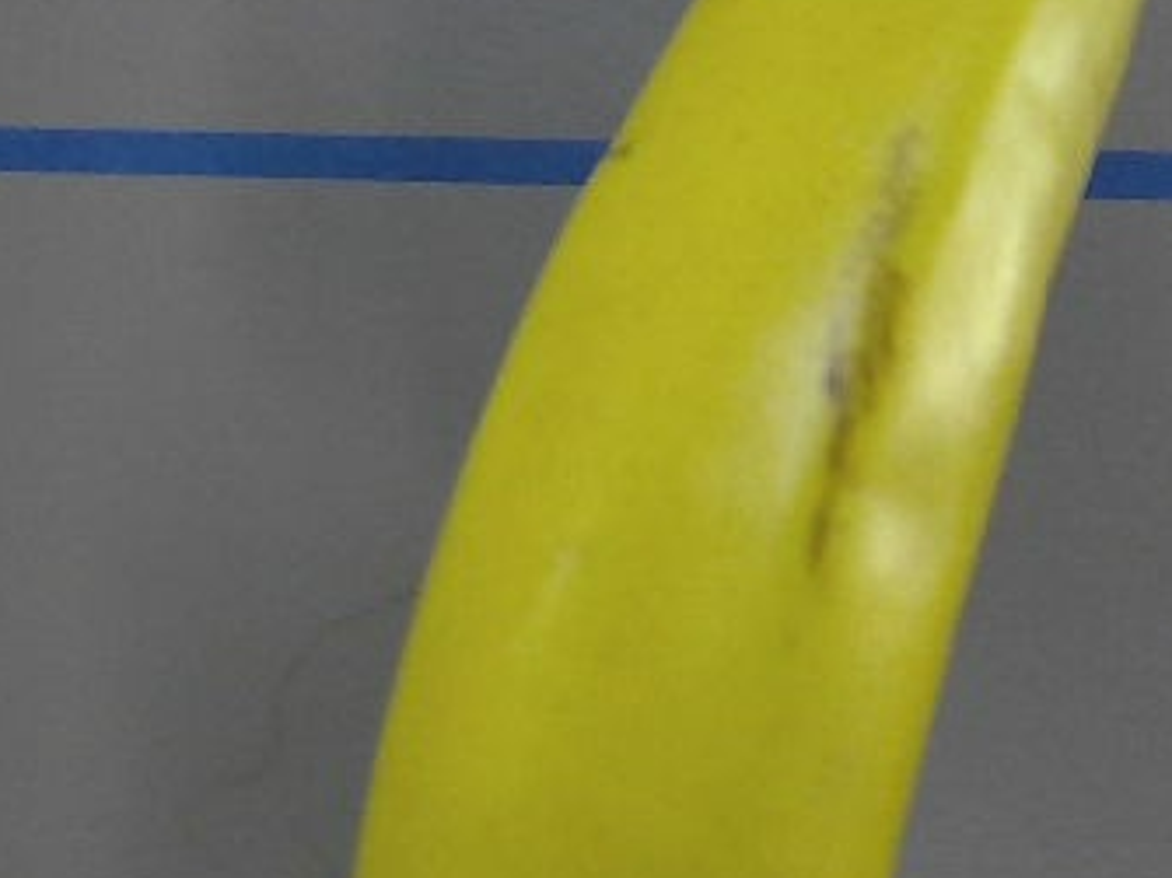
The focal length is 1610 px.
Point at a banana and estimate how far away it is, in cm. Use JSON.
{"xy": [666, 687], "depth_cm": 11.4}
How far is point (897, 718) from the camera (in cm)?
11.8
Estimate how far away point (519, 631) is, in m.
0.120
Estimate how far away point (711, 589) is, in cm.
11.5
